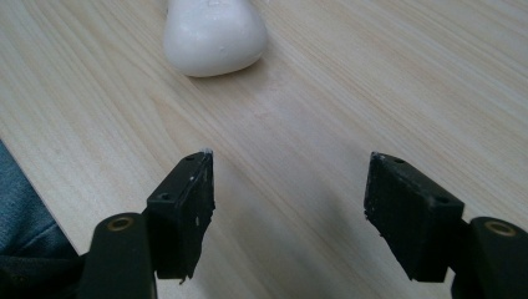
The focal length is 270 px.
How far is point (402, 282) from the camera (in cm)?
11.3
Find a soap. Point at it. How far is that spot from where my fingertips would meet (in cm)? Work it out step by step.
Where the fingertips would meet: pixel (284, 165), depth ≈ 11.2 cm
Soap: pixel (213, 37), depth ≈ 12.3 cm
Forward = object depth − fingertip depth = 12.3 − 11.2 = 1.1 cm
Right of the fingertips ≈ -3.2 cm
Down from the fingertips ≈ -5.7 cm
Total distance = √(forward² + right² + down²) = √(1.1² + (-3.2)² + (-5.7)²) = 6.6 cm
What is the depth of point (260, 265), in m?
0.114
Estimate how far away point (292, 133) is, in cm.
13.5
